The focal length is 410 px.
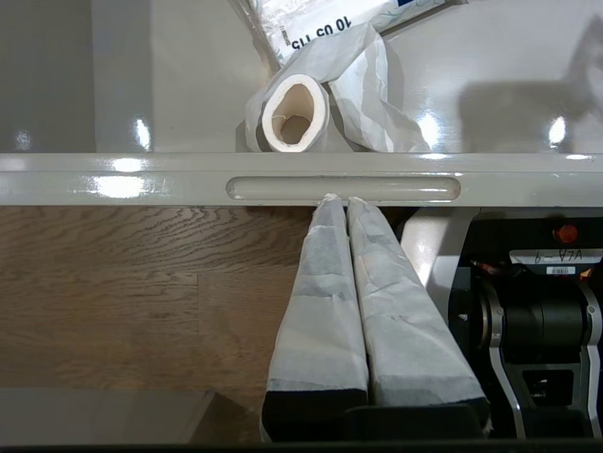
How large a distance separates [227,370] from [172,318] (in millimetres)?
157

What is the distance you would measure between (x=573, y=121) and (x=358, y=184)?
0.326 metres

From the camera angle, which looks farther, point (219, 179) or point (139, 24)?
point (139, 24)

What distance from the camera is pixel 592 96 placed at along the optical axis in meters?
0.410

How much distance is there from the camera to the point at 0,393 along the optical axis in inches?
33.51

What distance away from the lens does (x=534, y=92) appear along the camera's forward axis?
413 mm

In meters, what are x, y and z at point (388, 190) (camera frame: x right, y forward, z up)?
(0.047, 0.220, 0.019)

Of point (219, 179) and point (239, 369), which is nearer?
point (219, 179)

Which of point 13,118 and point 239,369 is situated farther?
point 239,369

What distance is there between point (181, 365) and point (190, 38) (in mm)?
658

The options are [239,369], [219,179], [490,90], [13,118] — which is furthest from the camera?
[239,369]

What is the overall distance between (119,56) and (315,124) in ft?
0.802

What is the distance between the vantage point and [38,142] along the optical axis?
1.149 feet

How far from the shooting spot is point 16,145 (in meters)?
0.328

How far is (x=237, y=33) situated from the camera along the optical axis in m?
0.416

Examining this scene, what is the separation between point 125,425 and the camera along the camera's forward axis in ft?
2.523

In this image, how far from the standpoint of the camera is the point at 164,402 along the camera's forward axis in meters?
0.821

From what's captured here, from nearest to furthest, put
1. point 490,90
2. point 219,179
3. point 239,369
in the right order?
point 219,179 → point 490,90 → point 239,369

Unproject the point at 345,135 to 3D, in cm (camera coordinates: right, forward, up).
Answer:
(4.5, 41.2, 9.2)

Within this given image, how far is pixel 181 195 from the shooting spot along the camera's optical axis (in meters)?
0.226

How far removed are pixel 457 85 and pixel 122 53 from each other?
0.348 metres

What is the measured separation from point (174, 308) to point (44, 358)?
305 millimetres

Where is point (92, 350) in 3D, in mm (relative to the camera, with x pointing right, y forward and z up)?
(-438, 850, -260)
